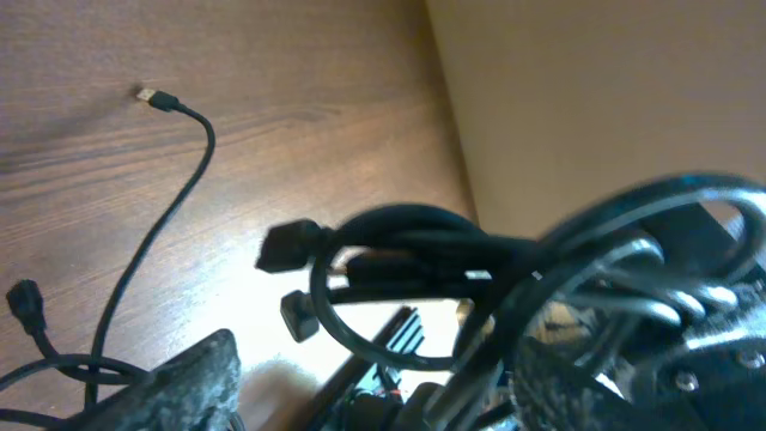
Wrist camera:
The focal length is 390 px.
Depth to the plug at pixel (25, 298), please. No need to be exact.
The depth of the plug at pixel (25, 298) is 0.26 meters.
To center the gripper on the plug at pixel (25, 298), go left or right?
The plug at pixel (25, 298) lies to the gripper's left.
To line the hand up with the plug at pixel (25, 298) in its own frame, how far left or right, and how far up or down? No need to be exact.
The in-plane displacement from the gripper axis to the plug at pixel (25, 298) amounts to 0.24 meters to the left and 0.09 meters down.
